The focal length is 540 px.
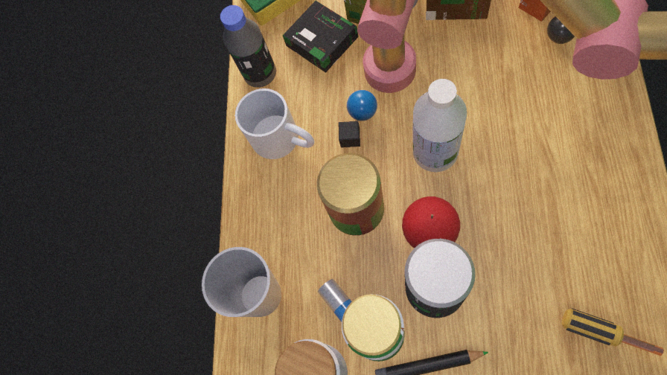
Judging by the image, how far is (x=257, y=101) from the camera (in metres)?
0.73

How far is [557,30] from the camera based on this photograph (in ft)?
2.40

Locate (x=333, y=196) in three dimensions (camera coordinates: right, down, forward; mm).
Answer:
(0, 11, 613)

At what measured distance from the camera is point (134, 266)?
5.687 ft

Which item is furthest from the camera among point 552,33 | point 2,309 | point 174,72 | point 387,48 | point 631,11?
point 174,72

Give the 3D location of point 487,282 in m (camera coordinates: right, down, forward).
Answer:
(0.191, 0.117, 0.666)

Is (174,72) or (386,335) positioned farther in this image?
(174,72)

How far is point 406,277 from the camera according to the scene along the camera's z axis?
22.61 inches

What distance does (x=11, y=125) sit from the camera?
198.2 cm

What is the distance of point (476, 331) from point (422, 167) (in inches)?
8.68

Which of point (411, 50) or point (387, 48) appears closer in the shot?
point (387, 48)

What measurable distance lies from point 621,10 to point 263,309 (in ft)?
1.56

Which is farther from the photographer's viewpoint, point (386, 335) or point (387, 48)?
point (387, 48)

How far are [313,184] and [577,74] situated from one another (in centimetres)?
39.5

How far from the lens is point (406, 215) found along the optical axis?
658 mm

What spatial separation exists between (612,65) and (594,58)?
19 millimetres

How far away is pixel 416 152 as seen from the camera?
0.70m

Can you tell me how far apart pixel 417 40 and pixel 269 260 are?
386mm

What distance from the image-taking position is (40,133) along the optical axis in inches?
76.89

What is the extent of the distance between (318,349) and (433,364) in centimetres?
15.0

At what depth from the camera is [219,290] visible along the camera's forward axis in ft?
2.08

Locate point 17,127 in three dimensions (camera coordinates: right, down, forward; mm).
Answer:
(-1159, -220, 1975)

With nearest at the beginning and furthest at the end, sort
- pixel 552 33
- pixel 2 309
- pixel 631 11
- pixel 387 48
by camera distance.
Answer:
pixel 631 11, pixel 387 48, pixel 552 33, pixel 2 309
